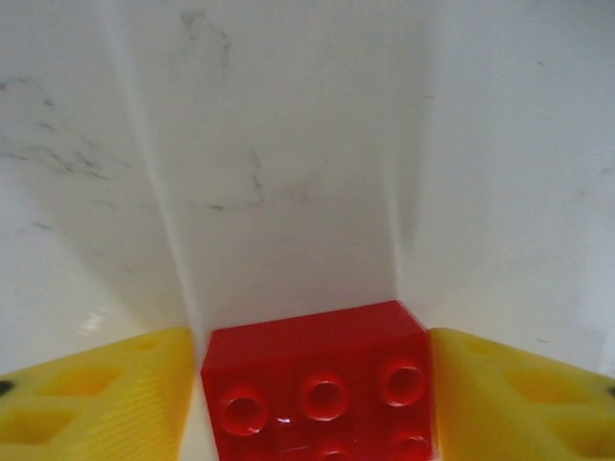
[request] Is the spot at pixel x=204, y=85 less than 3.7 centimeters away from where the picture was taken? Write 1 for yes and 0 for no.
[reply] 0
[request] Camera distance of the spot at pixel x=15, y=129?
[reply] The spot at pixel x=15, y=129 is at a depth of 8.0 centimeters.
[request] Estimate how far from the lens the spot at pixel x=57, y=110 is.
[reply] The camera is separated from the spot at pixel x=57, y=110 by 8.0 centimeters.
